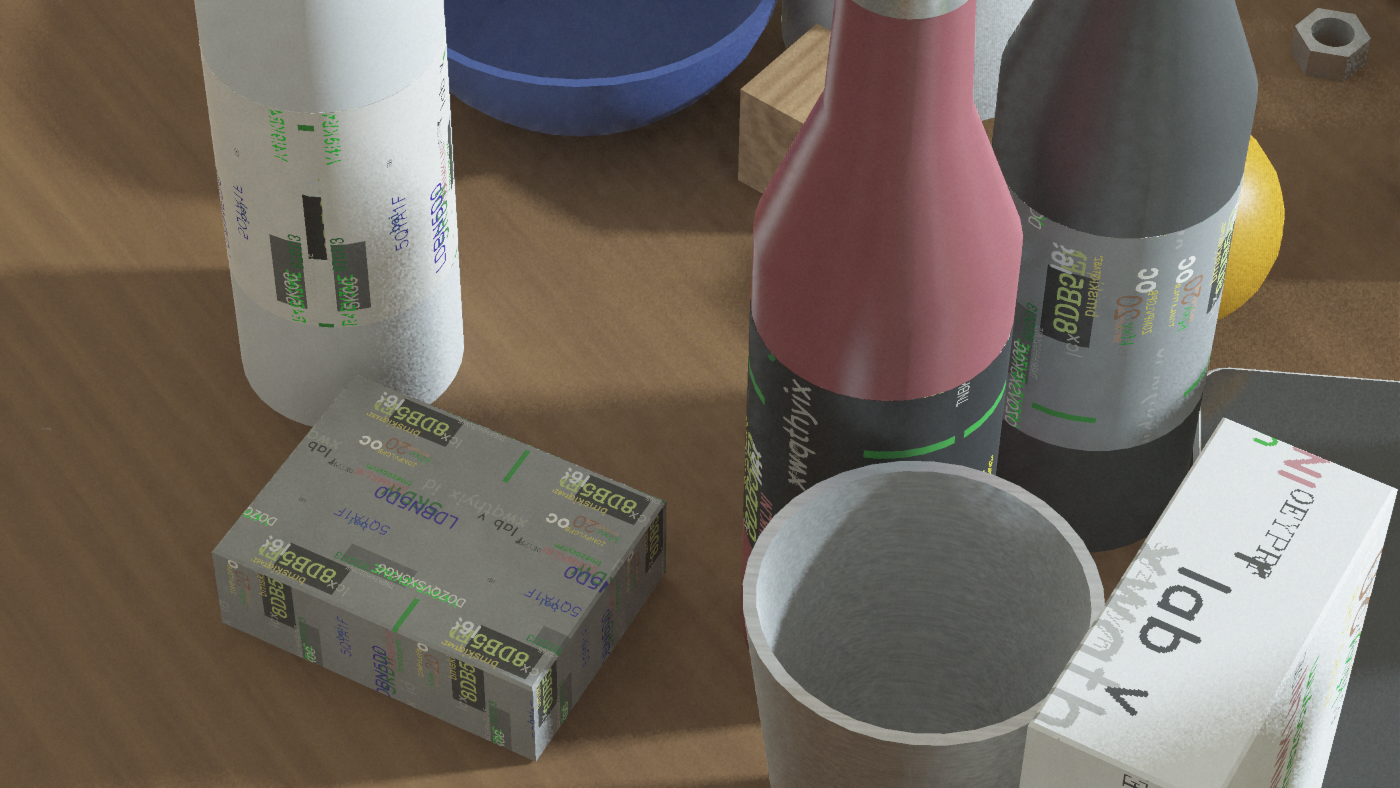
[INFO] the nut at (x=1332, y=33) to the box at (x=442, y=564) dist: 0.337 m
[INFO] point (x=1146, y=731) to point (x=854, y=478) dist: 0.142 m
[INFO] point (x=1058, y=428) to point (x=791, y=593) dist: 0.108 m
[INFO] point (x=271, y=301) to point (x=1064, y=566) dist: 0.232 m
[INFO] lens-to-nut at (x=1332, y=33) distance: 0.991 m
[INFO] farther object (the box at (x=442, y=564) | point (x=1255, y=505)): the box at (x=442, y=564)
